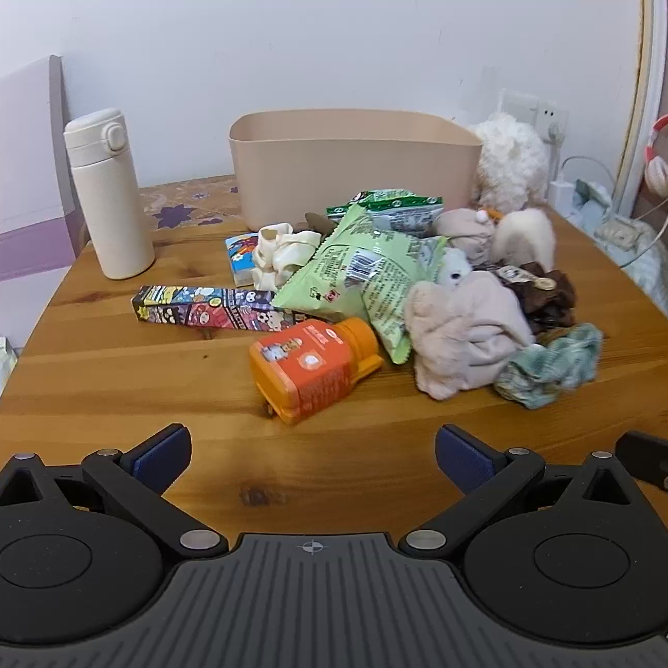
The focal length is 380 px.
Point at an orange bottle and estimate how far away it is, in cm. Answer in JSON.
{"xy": [309, 375], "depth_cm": 23.0}
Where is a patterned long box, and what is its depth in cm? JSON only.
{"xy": [206, 306], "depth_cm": 30.2}
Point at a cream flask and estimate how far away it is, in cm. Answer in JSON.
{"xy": [106, 190], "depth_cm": 30.8}
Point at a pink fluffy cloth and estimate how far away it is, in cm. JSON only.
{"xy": [463, 334], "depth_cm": 22.2}
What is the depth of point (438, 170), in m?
0.371
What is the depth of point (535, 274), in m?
0.267
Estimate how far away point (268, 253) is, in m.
0.315
